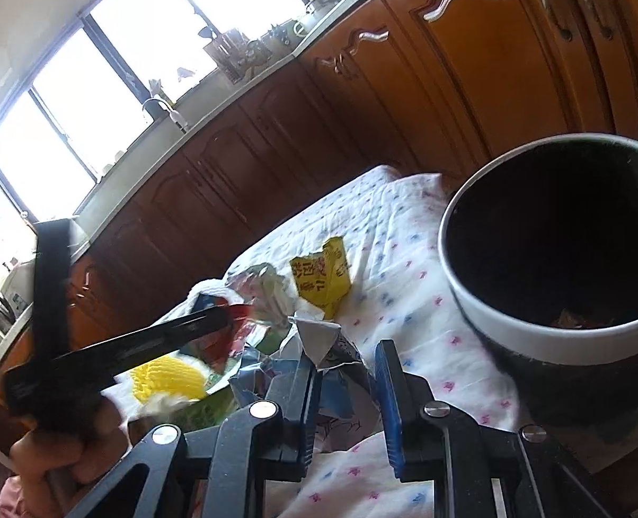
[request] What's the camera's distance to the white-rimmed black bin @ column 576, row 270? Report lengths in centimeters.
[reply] 24.7 centimeters
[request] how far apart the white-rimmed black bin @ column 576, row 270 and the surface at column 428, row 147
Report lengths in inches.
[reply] 33.2 inches
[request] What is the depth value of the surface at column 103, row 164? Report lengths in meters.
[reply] 1.879 meters
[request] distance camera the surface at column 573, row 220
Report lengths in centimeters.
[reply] 23.4 centimeters
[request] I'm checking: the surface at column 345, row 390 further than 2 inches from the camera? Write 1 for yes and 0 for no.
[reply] 1
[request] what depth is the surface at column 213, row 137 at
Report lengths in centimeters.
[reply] 141.9 centimeters
